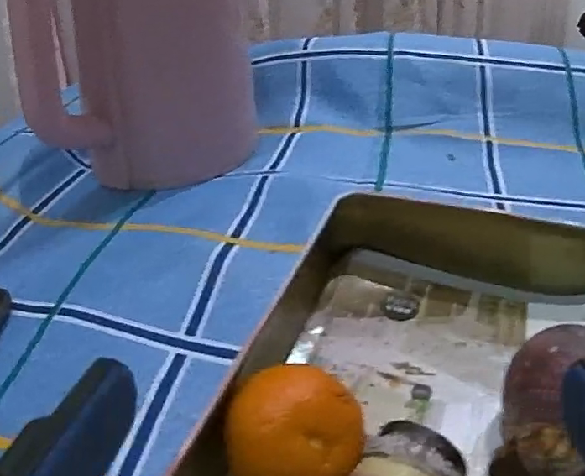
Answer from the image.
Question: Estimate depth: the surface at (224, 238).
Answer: About 292 millimeters

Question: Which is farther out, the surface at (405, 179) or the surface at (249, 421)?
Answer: The surface at (405, 179)

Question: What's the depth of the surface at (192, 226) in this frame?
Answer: About 305 millimeters

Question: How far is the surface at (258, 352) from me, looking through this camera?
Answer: About 175 millimeters

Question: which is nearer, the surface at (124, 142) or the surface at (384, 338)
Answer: The surface at (384, 338)

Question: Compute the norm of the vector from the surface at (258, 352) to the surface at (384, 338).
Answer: About 71 millimeters

